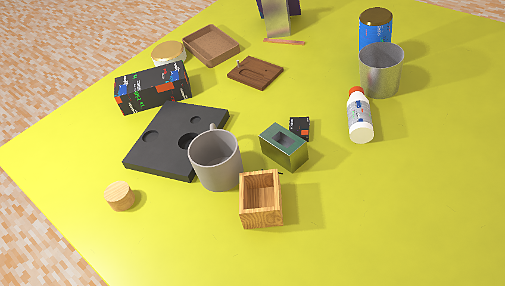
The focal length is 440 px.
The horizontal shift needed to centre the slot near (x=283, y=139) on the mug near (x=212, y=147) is 12.7 centimeters.
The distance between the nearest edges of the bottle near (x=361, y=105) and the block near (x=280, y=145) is 8.4 centimeters.
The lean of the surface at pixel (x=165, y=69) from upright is 90 deg.
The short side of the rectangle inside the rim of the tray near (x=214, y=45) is 9.0 centimeters.
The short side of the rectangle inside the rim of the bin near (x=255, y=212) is 5.2 centimeters.
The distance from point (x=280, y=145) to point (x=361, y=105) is 17.9 centimeters.
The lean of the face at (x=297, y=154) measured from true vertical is 0 deg.
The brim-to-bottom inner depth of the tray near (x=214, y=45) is 2.0 centimeters.
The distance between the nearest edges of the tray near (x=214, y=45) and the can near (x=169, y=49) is 1.1 centimeters.
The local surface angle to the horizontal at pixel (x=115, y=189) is 0 deg.
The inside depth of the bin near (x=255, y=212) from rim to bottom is 3.9 centimeters.
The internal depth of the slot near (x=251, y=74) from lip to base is 0.4 centimeters.
